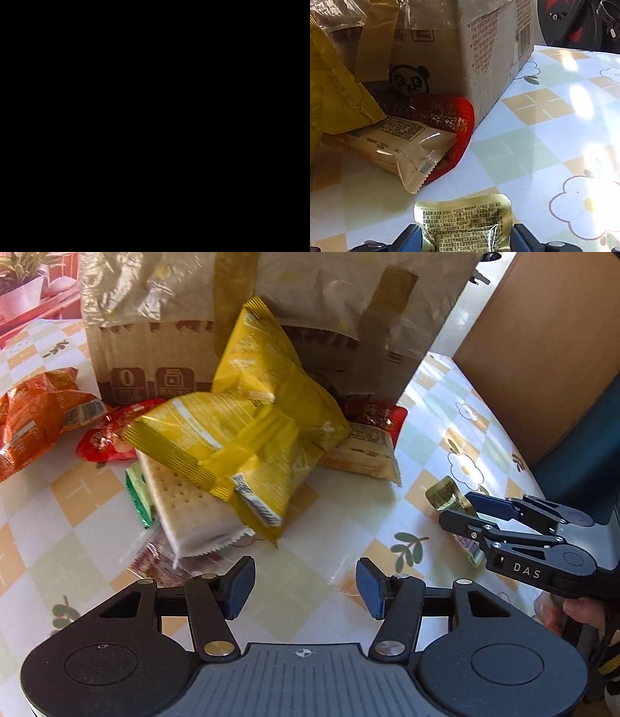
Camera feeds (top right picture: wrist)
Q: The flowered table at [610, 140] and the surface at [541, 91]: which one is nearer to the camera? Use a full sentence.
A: Comparing how far the flowered table at [610, 140] and the surface at [541, 91] are from the camera, the nearer is the flowered table at [610, 140].
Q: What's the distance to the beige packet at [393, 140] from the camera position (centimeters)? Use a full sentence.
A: From the viewpoint of this photo, the beige packet at [393, 140] is 22.2 centimeters away.
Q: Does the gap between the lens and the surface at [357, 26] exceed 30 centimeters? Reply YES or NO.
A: NO
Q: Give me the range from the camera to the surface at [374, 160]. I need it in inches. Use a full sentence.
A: The depth of the surface at [374, 160] is 9.0 inches.
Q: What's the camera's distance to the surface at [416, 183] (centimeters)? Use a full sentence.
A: In camera coordinates, the surface at [416, 183] has a depth of 20.7 centimeters.
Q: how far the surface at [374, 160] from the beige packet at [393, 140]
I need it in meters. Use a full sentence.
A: Between the surface at [374, 160] and the beige packet at [393, 140], the distance is 0.024 meters.
